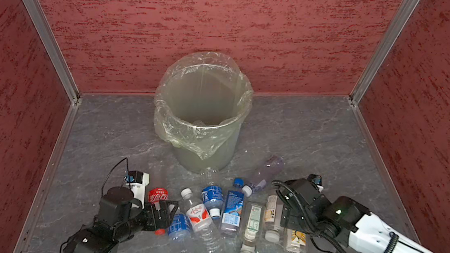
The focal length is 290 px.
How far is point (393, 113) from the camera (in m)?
1.043
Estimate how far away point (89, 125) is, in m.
1.150
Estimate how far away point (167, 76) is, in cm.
88.3
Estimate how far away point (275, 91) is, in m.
1.262
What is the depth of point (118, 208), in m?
0.612
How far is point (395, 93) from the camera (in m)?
1.028
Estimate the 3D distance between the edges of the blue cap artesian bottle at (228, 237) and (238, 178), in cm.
18.3
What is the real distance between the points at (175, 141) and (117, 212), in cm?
26.3
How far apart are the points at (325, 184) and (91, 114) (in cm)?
91.2
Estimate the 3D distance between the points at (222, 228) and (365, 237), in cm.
42.8
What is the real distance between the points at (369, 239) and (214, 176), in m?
0.550
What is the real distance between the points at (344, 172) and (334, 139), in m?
0.142
